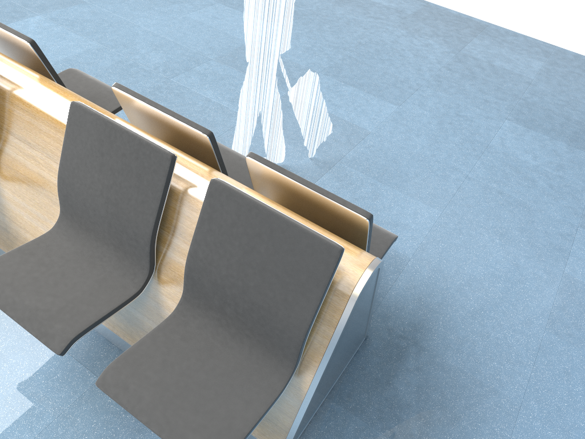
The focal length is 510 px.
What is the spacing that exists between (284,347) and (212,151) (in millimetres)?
757

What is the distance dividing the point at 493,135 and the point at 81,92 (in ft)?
9.51

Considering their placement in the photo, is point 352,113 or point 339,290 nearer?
point 339,290

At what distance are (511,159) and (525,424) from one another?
2.07 m

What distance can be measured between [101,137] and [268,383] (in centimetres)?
103

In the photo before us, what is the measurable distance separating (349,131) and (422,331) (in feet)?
5.52

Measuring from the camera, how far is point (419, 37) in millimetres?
5082

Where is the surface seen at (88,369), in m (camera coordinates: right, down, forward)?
(-0.82, 0.60, 2.04)

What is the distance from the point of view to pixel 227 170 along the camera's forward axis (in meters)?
2.45

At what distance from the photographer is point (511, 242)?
2.97 metres

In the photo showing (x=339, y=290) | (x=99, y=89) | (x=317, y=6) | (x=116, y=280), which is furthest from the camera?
(x=317, y=6)

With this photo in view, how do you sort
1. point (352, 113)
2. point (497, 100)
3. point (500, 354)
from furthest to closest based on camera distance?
1. point (497, 100)
2. point (352, 113)
3. point (500, 354)

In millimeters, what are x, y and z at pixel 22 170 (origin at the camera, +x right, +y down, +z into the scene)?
(-1145, -210, 2150)

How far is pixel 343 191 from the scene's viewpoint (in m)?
3.11

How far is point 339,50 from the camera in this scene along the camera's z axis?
15.1ft

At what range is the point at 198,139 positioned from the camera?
1.86 meters

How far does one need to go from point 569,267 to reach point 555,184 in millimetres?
823

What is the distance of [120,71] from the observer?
3.79m

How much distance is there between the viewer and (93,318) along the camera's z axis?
175cm

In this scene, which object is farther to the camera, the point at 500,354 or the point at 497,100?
the point at 497,100

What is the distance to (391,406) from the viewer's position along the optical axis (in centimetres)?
210

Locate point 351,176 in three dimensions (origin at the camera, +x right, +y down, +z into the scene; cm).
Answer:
(38, -27, 322)

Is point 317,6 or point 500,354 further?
point 317,6
